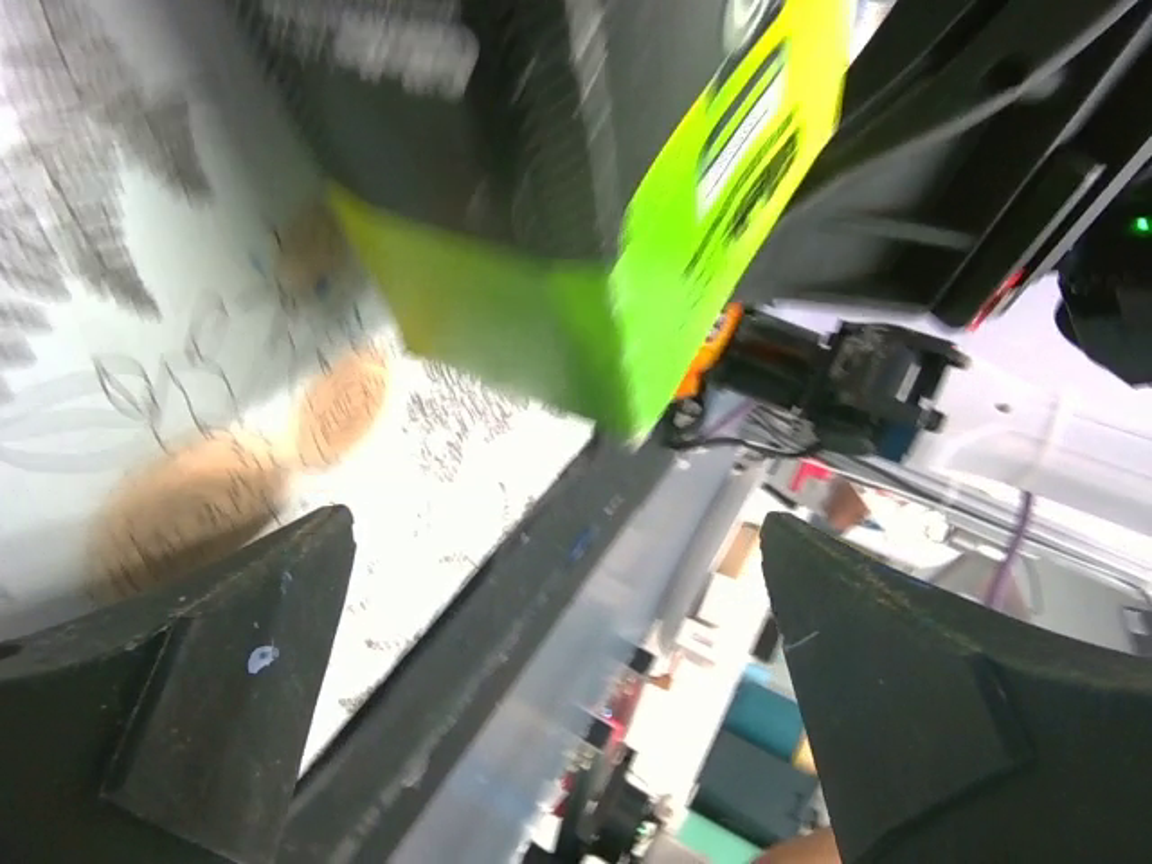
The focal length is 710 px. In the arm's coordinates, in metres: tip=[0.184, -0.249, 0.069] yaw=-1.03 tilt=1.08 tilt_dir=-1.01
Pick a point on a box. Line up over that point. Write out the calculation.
Box: at (562, 175)
Where the gripper would land: (358, 433)
Offset right in the picture ≈ -0.010 m (measured parallel to the ground, though from here the point appears right of the landing spot)
Offset up in the picture ≈ 0.085 m
Picture right, in the arm's axes = (cos(yaw), sin(yaw)) = (cos(-1.03), sin(-1.03)) = (0.515, -0.857)
Picture up, in the arm's axes = (-sin(yaw), cos(yaw)) = (0.857, 0.515)
Move = offset right · picture right + offset up · picture up = -0.010 · (0.515, -0.857) + 0.085 · (0.857, 0.515) = (0.068, 0.052) m
Goal = tip + move = (0.184, -0.249) + (0.068, 0.052) = (0.252, -0.197) m
Distance to move = √(0.068² + 0.052²) = 0.086 m
Lined up before moving (within 0.02 m)? 0.086 ≥ 0.02, so no
